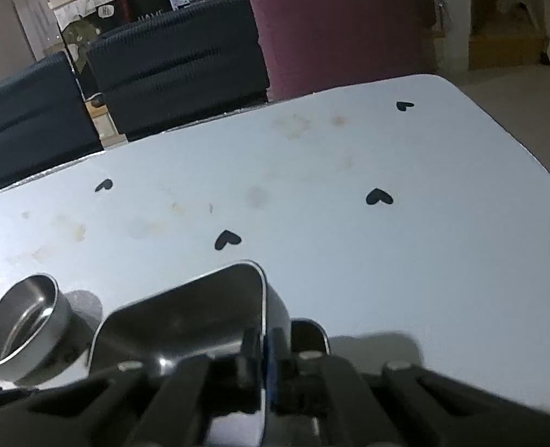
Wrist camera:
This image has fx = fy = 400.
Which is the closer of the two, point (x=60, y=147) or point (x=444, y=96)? point (x=444, y=96)
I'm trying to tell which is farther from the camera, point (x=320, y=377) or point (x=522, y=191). point (x=522, y=191)
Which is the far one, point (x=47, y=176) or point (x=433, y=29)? point (x=433, y=29)
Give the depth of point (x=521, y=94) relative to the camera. about 190.1 centimeters
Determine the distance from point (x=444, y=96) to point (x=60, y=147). about 84.5 centimeters
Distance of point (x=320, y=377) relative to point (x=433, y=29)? about 234.0 centimeters
